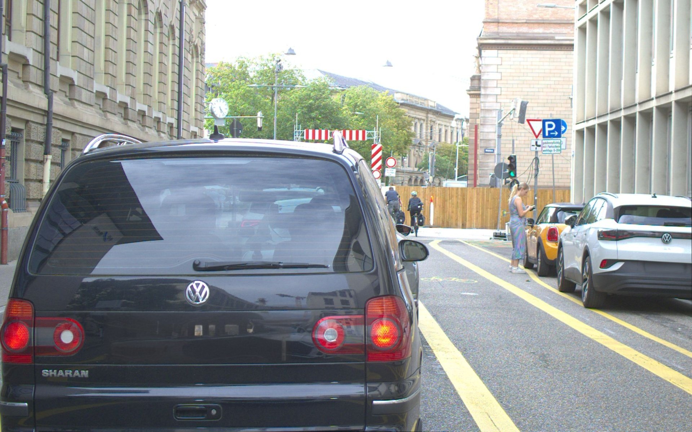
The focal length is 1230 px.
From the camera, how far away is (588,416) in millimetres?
8698

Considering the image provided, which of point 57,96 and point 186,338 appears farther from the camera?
point 57,96

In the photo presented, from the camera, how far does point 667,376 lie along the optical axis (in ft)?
35.4

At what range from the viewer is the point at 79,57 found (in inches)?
1143

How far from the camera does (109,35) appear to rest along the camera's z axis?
1305 inches

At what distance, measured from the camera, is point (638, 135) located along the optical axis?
36.8 m

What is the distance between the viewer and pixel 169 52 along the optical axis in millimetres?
42915

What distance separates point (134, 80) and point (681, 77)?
1554 centimetres

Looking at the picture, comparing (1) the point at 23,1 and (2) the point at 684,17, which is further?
(2) the point at 684,17

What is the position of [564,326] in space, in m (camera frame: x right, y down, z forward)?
(2.62, 1.36, 14.68)

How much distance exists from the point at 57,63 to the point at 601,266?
13.5 metres

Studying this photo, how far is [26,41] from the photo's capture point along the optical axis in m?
24.7

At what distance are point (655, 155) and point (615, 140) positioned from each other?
5.90 meters

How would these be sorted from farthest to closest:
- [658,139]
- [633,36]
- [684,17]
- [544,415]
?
[633,36] > [658,139] > [684,17] > [544,415]

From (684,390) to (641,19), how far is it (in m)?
28.4

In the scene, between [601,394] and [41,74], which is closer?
[601,394]

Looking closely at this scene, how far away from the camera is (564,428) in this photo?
26.7 ft

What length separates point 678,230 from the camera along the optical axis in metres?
16.3

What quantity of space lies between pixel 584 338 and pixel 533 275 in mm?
10326

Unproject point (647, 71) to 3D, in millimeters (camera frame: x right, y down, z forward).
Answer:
(9037, -4150, 36727)

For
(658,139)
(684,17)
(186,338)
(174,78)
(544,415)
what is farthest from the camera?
(174,78)

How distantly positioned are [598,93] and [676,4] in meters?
9.88

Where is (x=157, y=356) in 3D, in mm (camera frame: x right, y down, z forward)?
(-714, 553, 4746)
